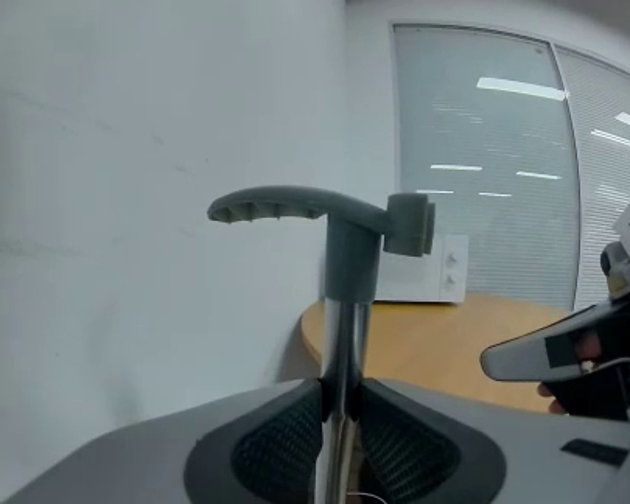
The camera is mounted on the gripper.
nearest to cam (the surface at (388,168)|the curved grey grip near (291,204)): the curved grey grip near (291,204)
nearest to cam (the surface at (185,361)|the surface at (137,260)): the surface at (137,260)
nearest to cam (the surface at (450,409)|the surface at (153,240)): the surface at (450,409)
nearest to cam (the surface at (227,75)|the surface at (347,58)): the surface at (227,75)
